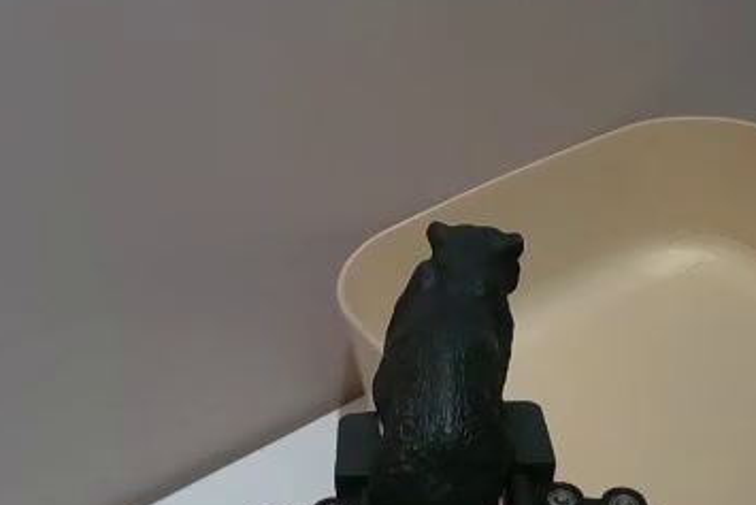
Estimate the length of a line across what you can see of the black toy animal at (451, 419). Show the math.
Real size ≈ 2.3 cm
Endpoints: (378, 415), (501, 422)
Size in the image = √((501 − 378)² + (422 − 415)²) = 123 px
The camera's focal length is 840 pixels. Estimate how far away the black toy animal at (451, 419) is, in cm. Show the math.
Depth = focal length × real size ÷ size in the image = 840 × 2.3 ÷ 123 = 15.7 cm
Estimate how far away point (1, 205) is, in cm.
27.0
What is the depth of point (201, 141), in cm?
30.1
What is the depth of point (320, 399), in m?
0.388
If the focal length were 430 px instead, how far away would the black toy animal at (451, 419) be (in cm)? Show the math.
Depth = focal length × real size ÷ size in the image = 430 × 2.3 ÷ 123 = 8.0 cm
